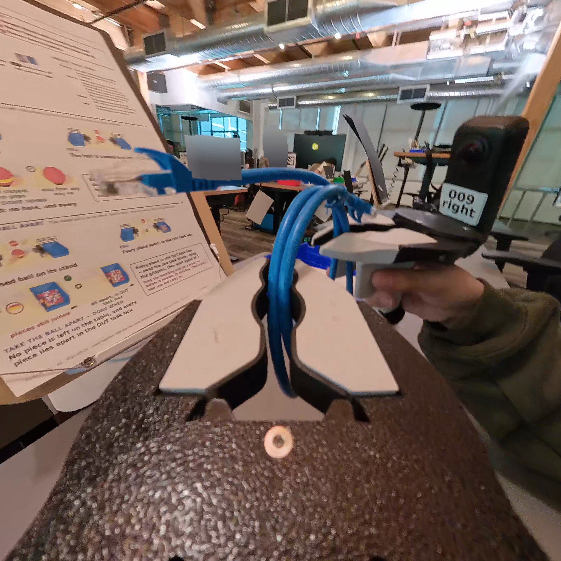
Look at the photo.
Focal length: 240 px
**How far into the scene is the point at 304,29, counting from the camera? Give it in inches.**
About 120.4 inches.

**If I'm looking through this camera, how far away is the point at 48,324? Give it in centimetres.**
Roughly 23.5 centimetres from the viewpoint.

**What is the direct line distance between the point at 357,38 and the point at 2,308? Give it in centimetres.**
They're about 652.5 centimetres apart.

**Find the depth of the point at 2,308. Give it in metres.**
The depth is 0.215 metres.

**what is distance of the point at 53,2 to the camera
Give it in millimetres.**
Roughly 3962 millimetres.

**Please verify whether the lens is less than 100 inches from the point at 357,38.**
No

